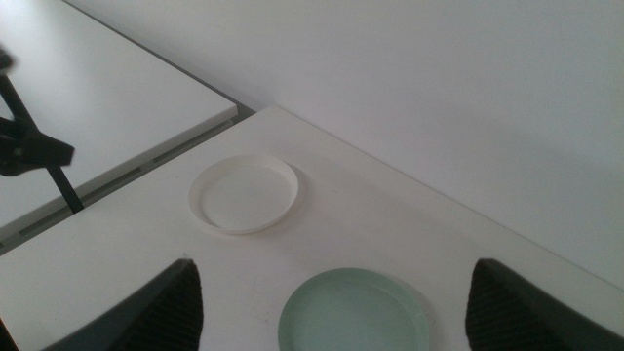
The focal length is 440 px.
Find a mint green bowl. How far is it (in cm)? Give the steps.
Pixel: (352, 311)
Opposite edges: (284, 309), (421, 309)
Size in pixels = 421 − 284 = 137 px
Real size ≈ 17.6 cm
Distance = focal length × real size / size in pixels = 440 × 17.6 / 137 = 56.5 cm
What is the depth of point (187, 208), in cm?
72.5
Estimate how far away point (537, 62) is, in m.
0.52
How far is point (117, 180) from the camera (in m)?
0.82
